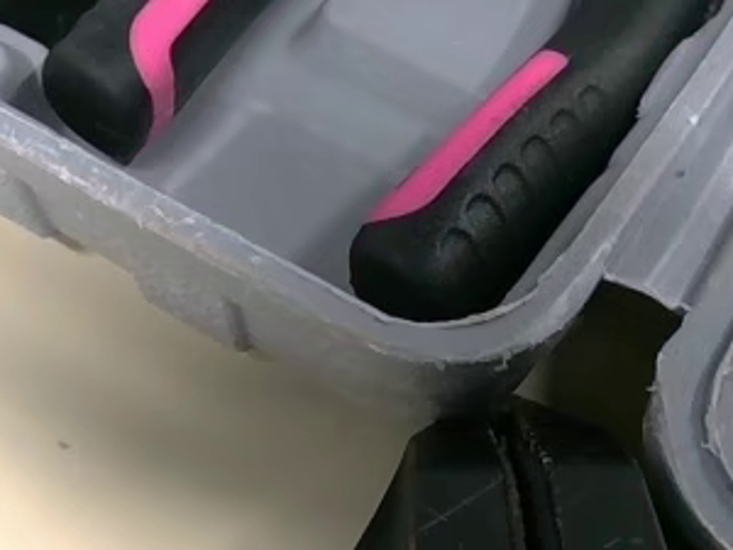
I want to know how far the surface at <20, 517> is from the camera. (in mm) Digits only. 96
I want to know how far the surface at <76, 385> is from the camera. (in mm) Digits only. 102
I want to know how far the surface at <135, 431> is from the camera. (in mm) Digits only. 99
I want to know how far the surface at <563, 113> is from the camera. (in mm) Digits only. 96
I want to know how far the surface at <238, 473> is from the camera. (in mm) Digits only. 96
